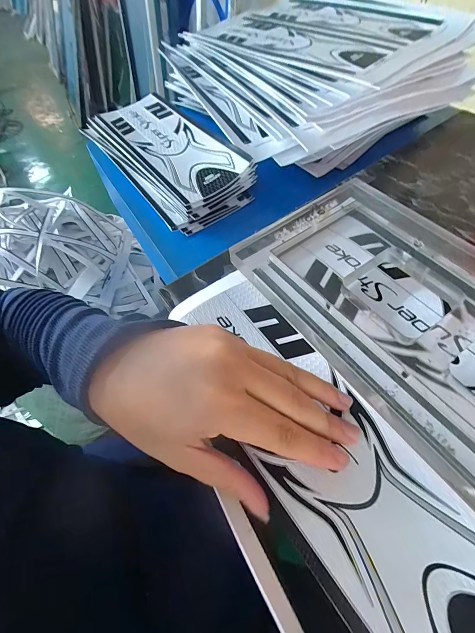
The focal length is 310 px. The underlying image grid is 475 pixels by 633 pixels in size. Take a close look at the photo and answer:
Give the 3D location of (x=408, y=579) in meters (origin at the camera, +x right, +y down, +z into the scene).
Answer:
(0.085, 0.131, 0.156)

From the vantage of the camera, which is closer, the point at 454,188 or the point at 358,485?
the point at 358,485

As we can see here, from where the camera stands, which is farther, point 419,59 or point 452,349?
point 419,59

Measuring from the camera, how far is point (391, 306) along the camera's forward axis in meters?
0.243

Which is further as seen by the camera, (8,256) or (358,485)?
(8,256)

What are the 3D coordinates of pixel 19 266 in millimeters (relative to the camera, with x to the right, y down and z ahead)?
(-445, -102, 638)

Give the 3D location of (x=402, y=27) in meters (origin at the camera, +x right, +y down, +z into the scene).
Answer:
(0.232, -0.406, 0.439)

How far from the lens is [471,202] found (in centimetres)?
30.5

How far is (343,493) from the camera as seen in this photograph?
17.9 centimetres

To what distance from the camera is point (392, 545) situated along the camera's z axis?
0.164m

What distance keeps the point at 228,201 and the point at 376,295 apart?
19.8 cm

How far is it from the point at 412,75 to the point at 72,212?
694 mm

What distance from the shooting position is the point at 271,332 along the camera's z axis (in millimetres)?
242

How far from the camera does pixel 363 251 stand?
262mm

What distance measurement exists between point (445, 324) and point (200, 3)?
7.139 ft

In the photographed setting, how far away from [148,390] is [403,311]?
0.638ft

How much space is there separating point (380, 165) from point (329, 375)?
266 mm

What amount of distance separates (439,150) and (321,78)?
6.36 inches

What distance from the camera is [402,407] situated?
0.599 ft

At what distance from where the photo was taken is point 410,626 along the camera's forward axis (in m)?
0.148

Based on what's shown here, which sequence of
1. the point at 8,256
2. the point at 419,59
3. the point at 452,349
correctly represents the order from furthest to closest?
the point at 8,256, the point at 419,59, the point at 452,349

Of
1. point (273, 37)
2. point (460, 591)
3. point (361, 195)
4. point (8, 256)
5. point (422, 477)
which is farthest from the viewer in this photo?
point (8, 256)

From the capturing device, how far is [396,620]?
0.492 ft
